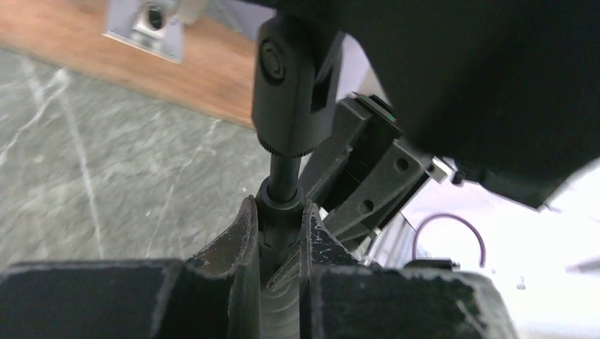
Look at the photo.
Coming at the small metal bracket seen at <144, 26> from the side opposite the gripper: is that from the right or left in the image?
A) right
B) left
B) left
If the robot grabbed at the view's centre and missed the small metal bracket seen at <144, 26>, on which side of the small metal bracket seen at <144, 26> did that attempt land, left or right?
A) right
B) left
A) right
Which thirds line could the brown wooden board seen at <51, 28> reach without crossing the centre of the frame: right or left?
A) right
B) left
B) left
